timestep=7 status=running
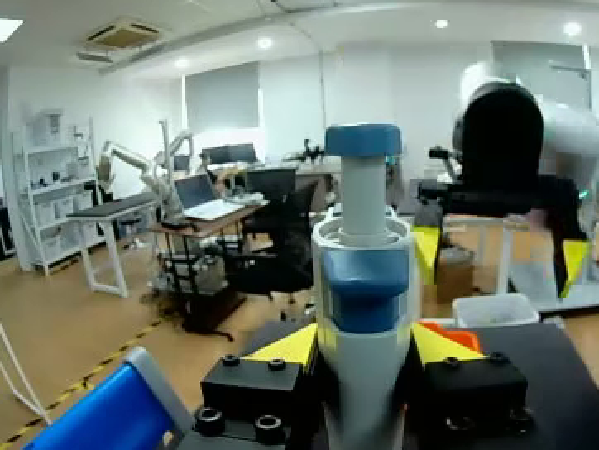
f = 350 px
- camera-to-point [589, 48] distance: 11.5 ft
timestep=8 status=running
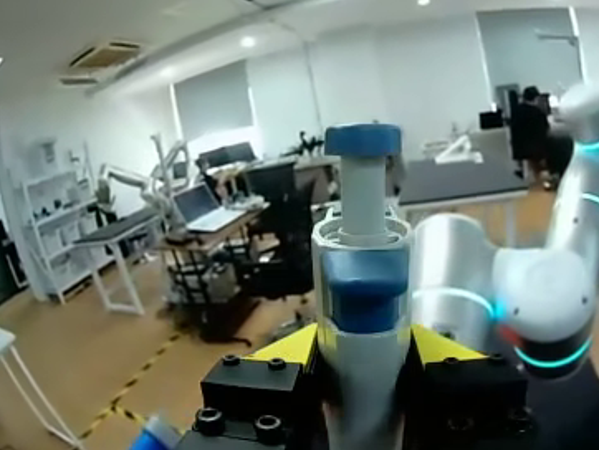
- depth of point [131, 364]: 7.1 ft
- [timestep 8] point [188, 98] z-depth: 19.0 ft
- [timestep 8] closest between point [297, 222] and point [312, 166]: point [297, 222]
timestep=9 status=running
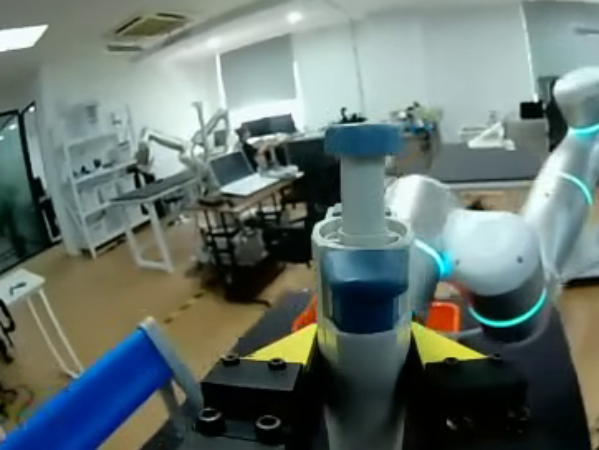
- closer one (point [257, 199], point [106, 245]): point [257, 199]
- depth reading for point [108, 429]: 1.0 ft
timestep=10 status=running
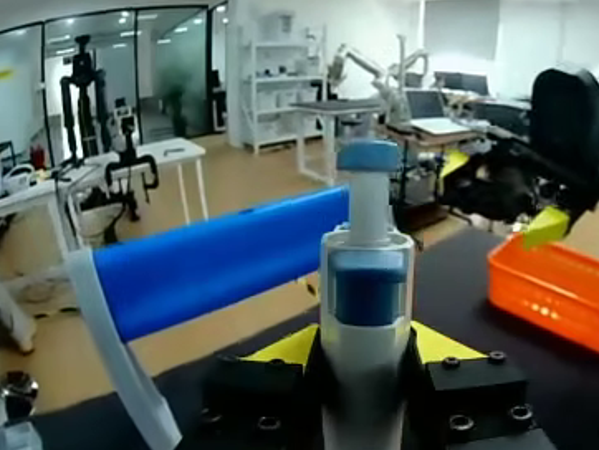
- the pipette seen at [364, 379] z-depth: 0.3 ft
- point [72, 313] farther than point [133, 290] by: 4.7 ft
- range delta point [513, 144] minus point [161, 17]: -14.2 ft
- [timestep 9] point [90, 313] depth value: 8.4 ft
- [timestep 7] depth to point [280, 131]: 17.8 ft
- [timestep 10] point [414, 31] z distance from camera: 18.1 ft
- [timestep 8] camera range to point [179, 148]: 11.0 ft
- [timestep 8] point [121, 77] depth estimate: 13.5 ft
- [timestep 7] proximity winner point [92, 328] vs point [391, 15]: point [92, 328]
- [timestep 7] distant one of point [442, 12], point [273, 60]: point [273, 60]
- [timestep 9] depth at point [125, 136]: 15.1 ft
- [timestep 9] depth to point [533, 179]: 4.8 ft
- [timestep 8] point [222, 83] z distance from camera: 18.0 ft
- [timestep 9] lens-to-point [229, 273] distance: 8.7 ft
